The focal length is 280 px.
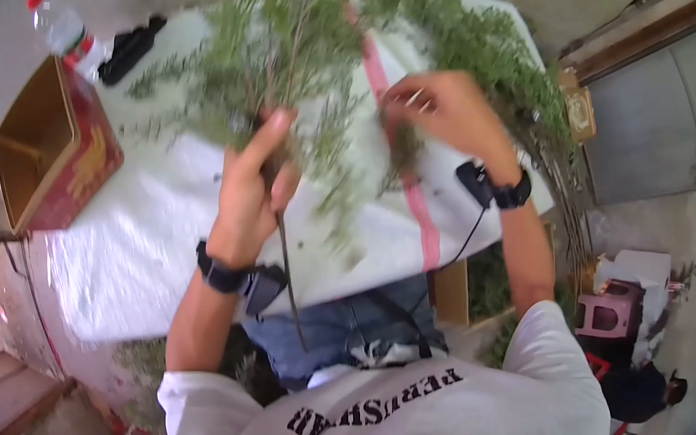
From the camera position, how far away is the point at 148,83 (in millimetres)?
294

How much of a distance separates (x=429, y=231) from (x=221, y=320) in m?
0.298

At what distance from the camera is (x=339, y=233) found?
1.187 feet

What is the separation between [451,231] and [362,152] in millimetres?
176

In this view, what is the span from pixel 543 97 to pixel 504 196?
1.100 feet

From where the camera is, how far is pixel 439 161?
0.348 metres

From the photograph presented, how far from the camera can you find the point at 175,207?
31.9 centimetres

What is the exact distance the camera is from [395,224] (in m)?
0.374

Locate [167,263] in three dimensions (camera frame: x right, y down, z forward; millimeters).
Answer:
(-242, 68, 316)

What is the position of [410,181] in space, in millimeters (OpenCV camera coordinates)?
(90, -50, 393)

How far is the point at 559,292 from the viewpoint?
1.228 metres

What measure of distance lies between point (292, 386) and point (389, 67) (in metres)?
0.641

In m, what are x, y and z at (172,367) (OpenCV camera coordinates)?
(-0.225, 0.202, 0.274)

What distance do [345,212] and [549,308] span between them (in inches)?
12.07

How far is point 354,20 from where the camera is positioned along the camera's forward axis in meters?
0.355

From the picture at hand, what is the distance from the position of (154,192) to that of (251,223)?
18.5cm

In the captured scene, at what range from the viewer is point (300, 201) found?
0.351 meters

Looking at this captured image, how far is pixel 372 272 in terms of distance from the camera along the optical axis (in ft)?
1.241
